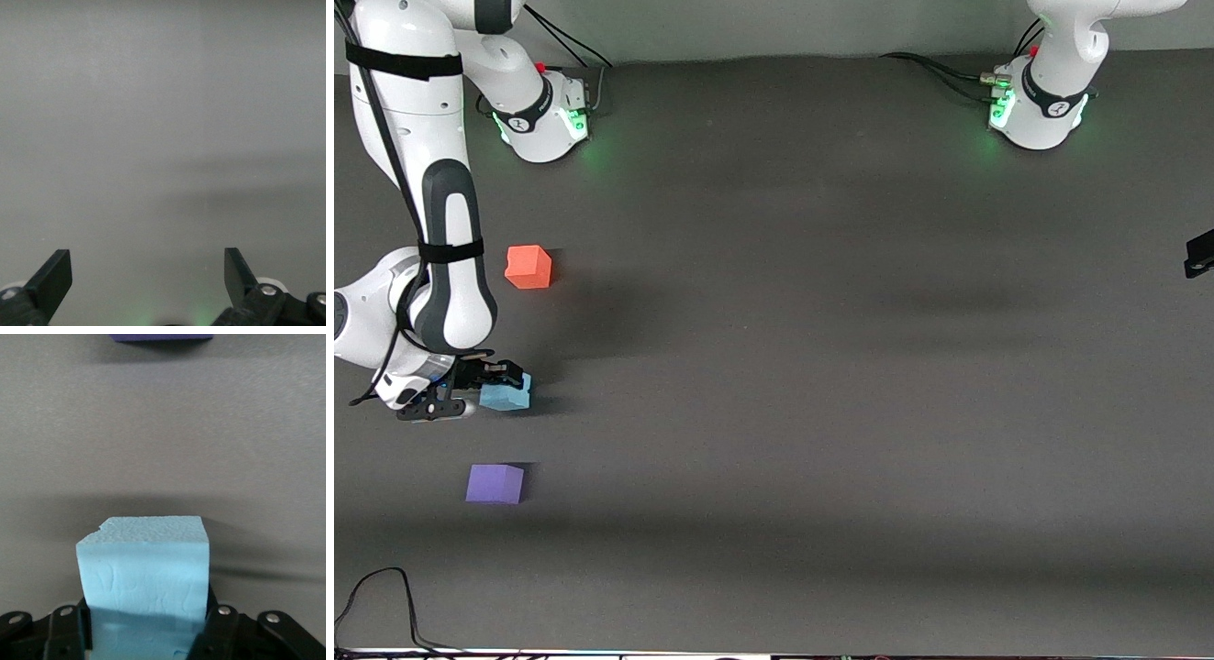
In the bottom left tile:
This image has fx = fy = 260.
Q1. How far is the spot at [138, 454] away from the spot at [271, 378] (cm)? Just the number.
A1. 9.2

Q2. In this picture, how far from the camera is the spot at [299, 607] (cm)? Just the number.
A2. 16.6

Q3. Less than 7 cm from the camera: is that where the spot at [6, 358] is? Answer yes or no.
A3. no

Q4. How much distance separates the camera from the spot at [138, 454] (cm)? Just the number.
A4. 17.1

Q5. Give the 3D distance separating the spot at [213, 543] and the spot at [6, 358]. [cm] Just the number.
A5. 18.7

Q6. Find the real distance, not the image one, between the spot at [91, 539] and the spot at [299, 607]. [cm] Just the number.
A6. 13.8

Q7. what's the gap in depth from the spot at [91, 539] to the spot at [192, 409]
[cm] Just the number.
A7. 4.3

Q8. In this picture, how far from the camera is the spot at [271, 378] (cm)? Just the number.
A8. 15.1

